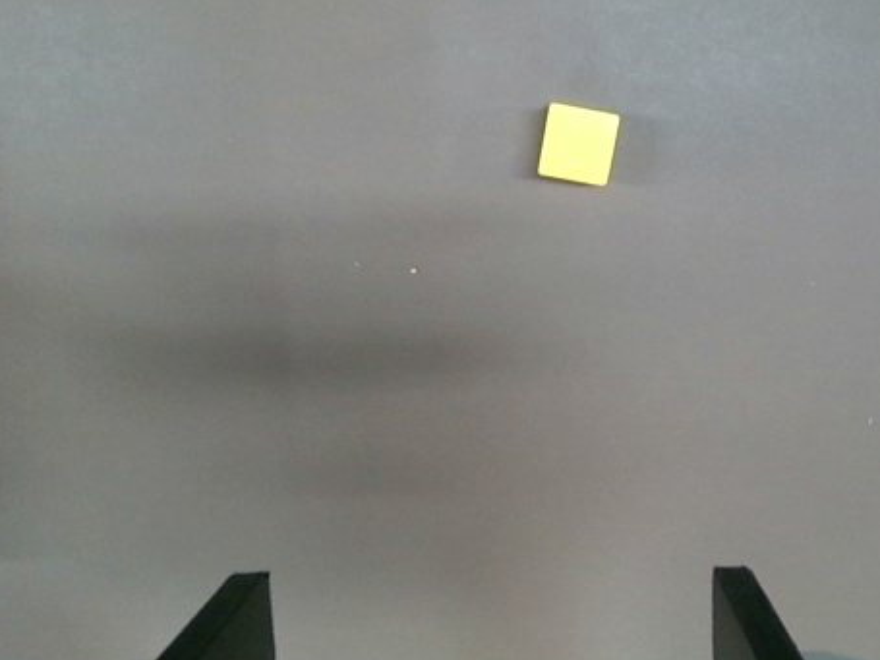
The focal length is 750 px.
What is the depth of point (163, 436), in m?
0.629
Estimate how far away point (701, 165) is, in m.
0.563
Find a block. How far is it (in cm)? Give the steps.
Position in the image: (579, 142)
Edges: (572, 181), (585, 109)
Span in pixels = sqrt((585 - 572)^2 + (181 - 109)^2) = 73 px
True span ≈ 5.1 cm
Distance = focal length * true span / span in pixels = 750 * 5.1 / 73 = 52.4 cm
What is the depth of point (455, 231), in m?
0.579
